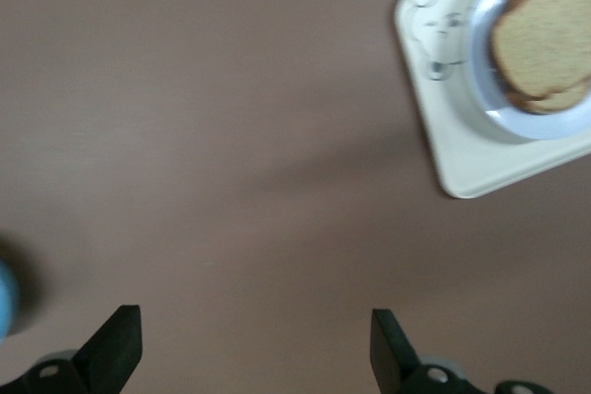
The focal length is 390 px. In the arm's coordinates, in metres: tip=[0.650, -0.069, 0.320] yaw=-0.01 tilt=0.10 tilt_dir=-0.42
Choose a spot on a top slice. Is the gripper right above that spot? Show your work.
Top slice: at (547, 40)
Spot straight below the gripper: (250, 201)
Error right in the picture ≈ 0.313 m
Error up in the picture ≈ 0.174 m
Picture right, in the arm's axes = (cos(yaw), sin(yaw)) = (cos(-0.01), sin(-0.01)) = (1.000, -0.010)
Picture up, in the arm's axes = (-sin(yaw), cos(yaw)) = (0.010, 1.000)
Move = error right × picture right + error up × picture up = 0.313 × (1.000, -0.010) + 0.174 × (0.010, 1.000) = (0.315, 0.171) m
Goal = tip + move = (0.650, -0.069) + (0.315, 0.171) = (0.965, 0.102) m
Distance to move = √(0.315² + 0.171²) = 0.358 m
Lined up (within 0.02 m)? 0.358 ≥ 0.02, so no
